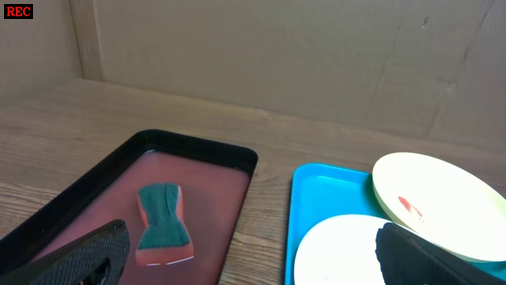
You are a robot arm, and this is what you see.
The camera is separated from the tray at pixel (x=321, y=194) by 37.2 cm.
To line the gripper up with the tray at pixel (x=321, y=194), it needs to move 9.8 cm to the right.
